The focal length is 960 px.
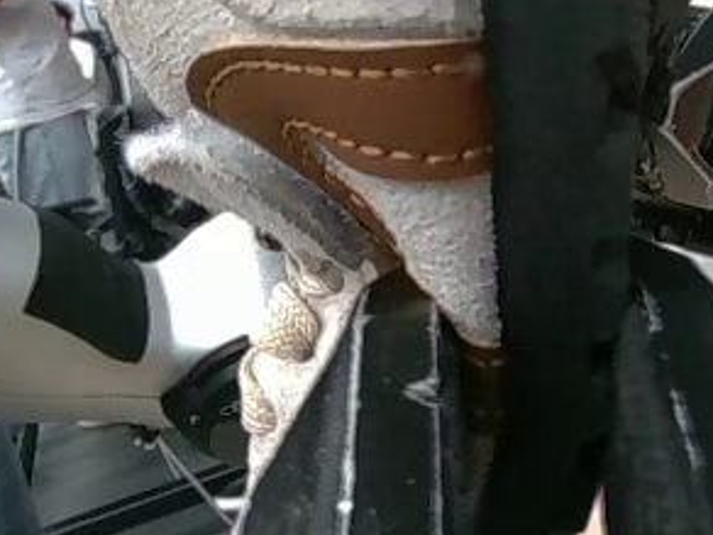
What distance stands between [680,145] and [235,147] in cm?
10.5

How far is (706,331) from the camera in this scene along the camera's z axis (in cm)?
7.3

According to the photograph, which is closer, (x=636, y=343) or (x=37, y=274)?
(x=636, y=343)

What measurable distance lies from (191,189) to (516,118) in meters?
0.052

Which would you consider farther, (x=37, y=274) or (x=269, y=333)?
(x=37, y=274)

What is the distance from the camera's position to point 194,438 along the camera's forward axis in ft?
1.024

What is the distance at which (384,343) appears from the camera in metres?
0.075

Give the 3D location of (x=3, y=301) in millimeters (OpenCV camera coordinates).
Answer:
(-100, 9, 281)

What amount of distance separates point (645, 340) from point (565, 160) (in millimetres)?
16

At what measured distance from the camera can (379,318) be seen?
7.8 centimetres

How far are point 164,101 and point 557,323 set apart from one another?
0.041 meters

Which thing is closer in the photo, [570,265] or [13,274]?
[570,265]

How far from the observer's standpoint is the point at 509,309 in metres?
0.075

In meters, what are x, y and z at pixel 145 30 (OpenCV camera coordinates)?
(-0.018, -0.020, 0.081)

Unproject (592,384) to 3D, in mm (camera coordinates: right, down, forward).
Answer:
(19, 9, 76)

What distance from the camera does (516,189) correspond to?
0.069 meters

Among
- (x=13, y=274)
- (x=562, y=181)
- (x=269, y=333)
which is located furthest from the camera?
(x=13, y=274)

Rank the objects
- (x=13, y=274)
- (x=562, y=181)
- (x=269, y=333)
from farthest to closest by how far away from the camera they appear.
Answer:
(x=13, y=274) > (x=269, y=333) > (x=562, y=181)

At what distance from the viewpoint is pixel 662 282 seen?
3.12 inches

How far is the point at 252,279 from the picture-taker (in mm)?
313

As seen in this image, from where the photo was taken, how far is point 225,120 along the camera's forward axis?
83 mm

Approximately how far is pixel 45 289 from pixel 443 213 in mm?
236
